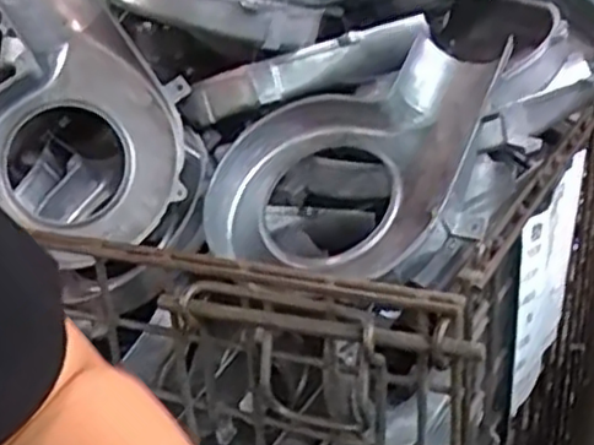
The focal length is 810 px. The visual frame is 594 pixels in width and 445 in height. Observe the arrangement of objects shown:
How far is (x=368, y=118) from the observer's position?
20.36 inches

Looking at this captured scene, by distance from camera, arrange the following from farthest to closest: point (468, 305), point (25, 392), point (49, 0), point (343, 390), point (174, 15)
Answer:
point (49, 0), point (174, 15), point (343, 390), point (468, 305), point (25, 392)

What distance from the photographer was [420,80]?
0.511 metres

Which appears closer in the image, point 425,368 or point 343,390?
point 425,368

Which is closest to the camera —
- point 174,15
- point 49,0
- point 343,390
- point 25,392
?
point 25,392

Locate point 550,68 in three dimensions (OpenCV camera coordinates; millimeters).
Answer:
(179, -109, 572)

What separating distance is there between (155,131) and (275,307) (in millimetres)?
190

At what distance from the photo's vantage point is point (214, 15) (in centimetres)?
50.9

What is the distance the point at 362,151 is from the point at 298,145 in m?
0.046

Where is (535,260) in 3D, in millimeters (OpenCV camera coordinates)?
(160, 26, 544)

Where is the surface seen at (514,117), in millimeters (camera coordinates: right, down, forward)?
(143, -69, 531)

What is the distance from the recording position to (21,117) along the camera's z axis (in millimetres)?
569

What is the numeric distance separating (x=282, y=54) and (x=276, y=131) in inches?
2.33

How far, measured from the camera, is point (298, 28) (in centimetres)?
53.7

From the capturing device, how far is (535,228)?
530 mm

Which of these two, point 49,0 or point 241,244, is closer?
point 241,244

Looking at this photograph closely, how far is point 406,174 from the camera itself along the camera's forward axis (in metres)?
0.509

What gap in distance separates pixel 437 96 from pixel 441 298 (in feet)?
0.564

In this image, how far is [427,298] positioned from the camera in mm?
400

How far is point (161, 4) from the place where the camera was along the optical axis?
50.5cm

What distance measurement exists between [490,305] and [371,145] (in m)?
0.124

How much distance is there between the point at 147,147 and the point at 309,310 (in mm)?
203
